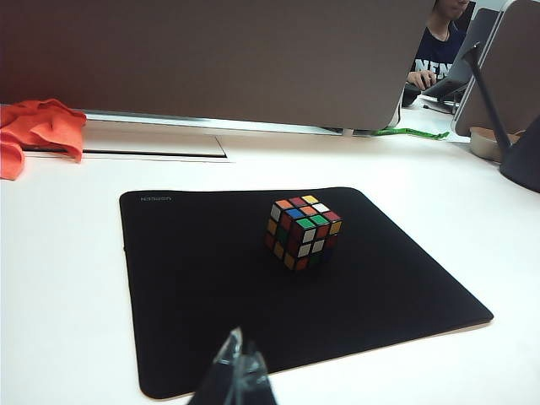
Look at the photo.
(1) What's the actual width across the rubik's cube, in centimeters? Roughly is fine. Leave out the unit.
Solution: 8
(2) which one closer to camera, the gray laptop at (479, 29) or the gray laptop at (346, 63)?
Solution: gray laptop at (346, 63)
